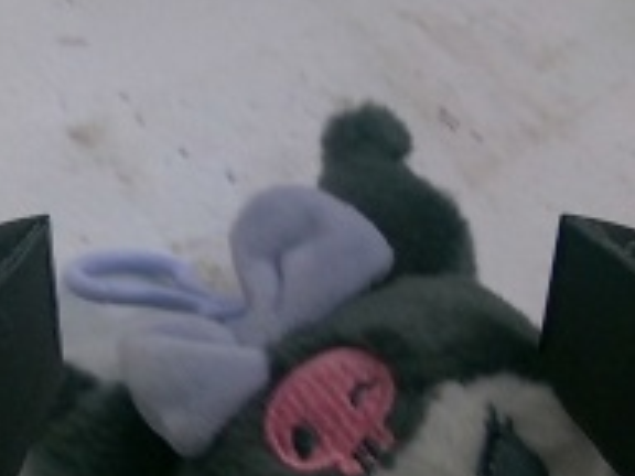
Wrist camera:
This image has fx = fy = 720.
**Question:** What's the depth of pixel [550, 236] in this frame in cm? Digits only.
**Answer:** 20.2

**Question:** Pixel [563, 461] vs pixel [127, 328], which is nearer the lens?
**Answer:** pixel [563, 461]

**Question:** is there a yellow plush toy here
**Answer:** no

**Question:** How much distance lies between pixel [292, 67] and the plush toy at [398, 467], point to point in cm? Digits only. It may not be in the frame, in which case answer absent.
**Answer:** 14.9

